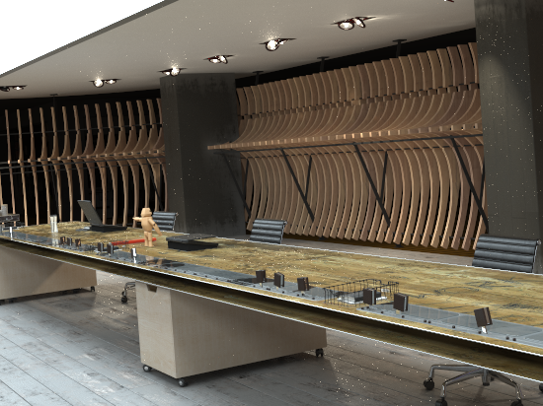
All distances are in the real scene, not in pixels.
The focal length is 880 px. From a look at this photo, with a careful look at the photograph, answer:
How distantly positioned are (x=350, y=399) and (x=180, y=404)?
0.98 m

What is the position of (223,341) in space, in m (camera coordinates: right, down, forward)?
(-0.31, 0.88, 5.62)

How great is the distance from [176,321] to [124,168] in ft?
37.3

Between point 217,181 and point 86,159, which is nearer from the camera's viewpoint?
point 217,181

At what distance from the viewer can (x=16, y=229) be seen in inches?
377

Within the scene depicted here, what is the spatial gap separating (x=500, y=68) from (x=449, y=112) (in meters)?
2.35

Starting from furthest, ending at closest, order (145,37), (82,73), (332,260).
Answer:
(82,73) → (145,37) → (332,260)

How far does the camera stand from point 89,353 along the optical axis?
6.61m

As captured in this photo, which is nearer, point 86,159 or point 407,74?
point 407,74

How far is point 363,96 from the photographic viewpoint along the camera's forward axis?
12.1 metres

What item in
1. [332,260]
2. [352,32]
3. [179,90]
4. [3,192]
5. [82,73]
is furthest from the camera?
[3,192]

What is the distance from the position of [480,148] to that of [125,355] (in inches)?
214

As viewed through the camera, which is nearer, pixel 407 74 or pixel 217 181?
pixel 407 74

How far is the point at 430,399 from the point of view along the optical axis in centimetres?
488

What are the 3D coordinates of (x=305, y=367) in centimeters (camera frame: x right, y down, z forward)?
(22, 107, 577)

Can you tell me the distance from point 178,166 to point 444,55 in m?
5.41

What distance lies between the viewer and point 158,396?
5301mm

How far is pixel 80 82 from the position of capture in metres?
14.6

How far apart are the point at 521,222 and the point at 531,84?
127cm

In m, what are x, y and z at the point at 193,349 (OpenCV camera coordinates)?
(-0.49, 0.91, 5.51)

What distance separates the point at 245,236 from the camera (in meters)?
14.7

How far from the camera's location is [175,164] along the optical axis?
14.6 metres

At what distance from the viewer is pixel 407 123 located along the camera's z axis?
11080mm
